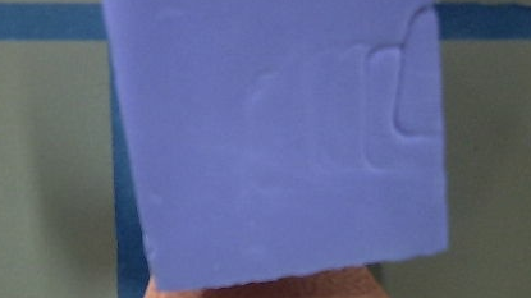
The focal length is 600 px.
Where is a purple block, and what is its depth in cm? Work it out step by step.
Pixel: (278, 68)
Edge pixels: (125, 131), (440, 82)
Apparent span = √((440 - 125)² + (131 - 82)²) = 319 px
True span ≈ 5.7 cm
Depth = focal length × true span / apparent span = 600 × 5.7 / 319 = 10.7 cm
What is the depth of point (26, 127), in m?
0.17
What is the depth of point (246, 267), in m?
0.11
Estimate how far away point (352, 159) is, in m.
0.11
